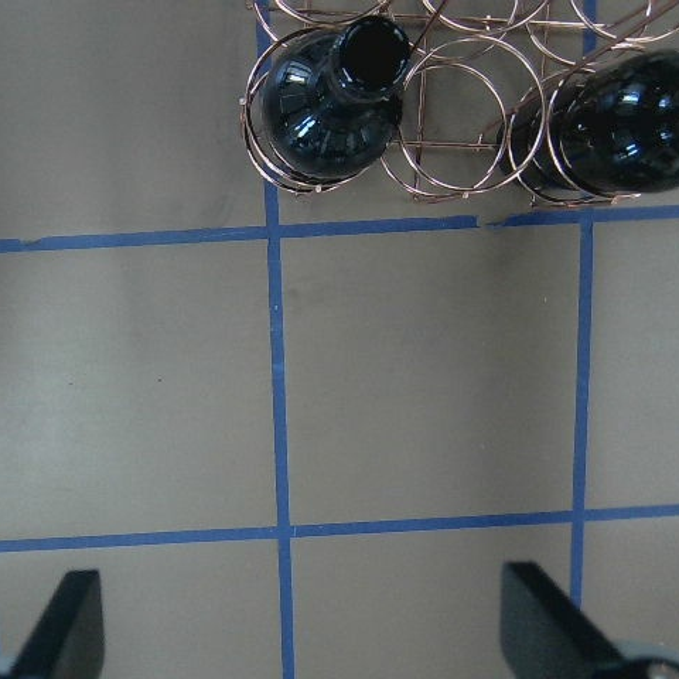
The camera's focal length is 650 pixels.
Quick check: fingertips to the bottle seen at x=623, y=128, along the approach axis, how far, in centimetres? Answer: Depth-wise, along the approach, the bottle seen at x=623, y=128 lies in front of the fingers by 18.1 cm.
The bottle seen at x=623, y=128 is on the left or the right of the end effector? Answer: The bottle seen at x=623, y=128 is positioned to the gripper's right.
